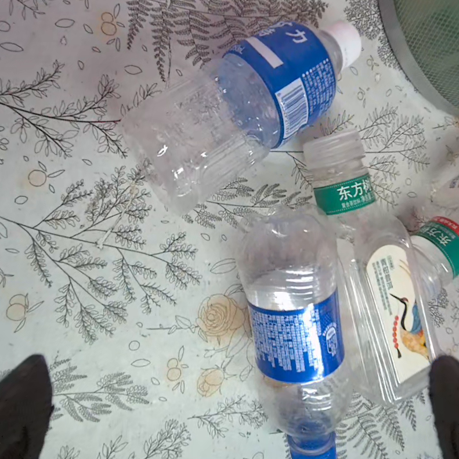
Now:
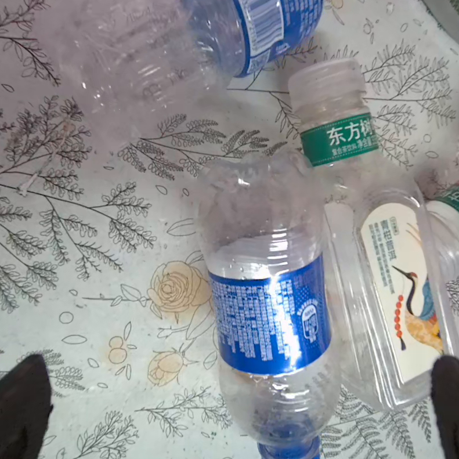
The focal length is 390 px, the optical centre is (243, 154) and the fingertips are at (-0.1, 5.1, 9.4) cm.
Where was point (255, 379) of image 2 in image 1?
[289, 387]
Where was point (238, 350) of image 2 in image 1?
[277, 365]
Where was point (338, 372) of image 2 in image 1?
[350, 377]
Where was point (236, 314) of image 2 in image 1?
[276, 337]
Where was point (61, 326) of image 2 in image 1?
[130, 352]
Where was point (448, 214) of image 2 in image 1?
[426, 246]
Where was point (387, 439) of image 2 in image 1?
[382, 430]
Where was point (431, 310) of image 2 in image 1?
[419, 325]
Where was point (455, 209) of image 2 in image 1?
[432, 242]
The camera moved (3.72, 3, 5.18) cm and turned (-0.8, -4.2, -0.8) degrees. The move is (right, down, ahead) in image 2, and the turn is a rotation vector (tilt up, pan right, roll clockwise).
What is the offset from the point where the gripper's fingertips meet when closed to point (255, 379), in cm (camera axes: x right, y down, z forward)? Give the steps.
Match in image 1: (289, 387)
Lens distortion: small
Without the rotation = (289, 387) rotated by (0.8, 4.2, 0.8) degrees = (315, 383)
Parallax in x = 315 − 255 = 60 px
Pixels from centre = 315 − 243 = 72 px
Depth = (focal length × move right − pixels from centre × move ahead) / parallax = (390 × 3.72 − 72 × 5.18) / 60 = (1450.8 − 372.96) / 60 = 1077.84 / 60 = 18.0 cm
Right of the camera ≈ 0.6 cm
Down from the camera ≈ 9.7 cm
From the fingertips = (right, down, depth) − fingertips = (0.6, 9.7, 18.0) − (-0.1, 5.1, 9.4) = (0.7, 4.6, 8.6) cm
Would the fingertips close on that exact spot? no
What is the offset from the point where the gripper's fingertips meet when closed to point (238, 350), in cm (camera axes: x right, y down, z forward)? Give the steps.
Match in image 1: (277, 365)
Lens distortion: small
Without the rotation = (277, 365) rotated by (0.8, 4.2, 0.8) degrees = (303, 360)
Parallax in x = 303 − 238 = 65 px
Pixels from centre = 303 − 243 = 60 px
Depth = (focal length × move right − pixels from centre × move ahead) / parallax = (390 × 3.72 − 60 × 5.18) / 65 = (1450.8 − 310.8) / 65 = 1140 / 65 = 17.5 cm
Right of the camera ≈ -0.2 cm
Down from the camera ≈ 8.2 cm
From the fingertips = (right, down, depth) − fingertips = (-0.2, 8.2, 17.5) − (-0.1, 5.1, 9.4) = (-0.1, 3.1, 8.1) cm
Would the fingertips close on that exact spot? no
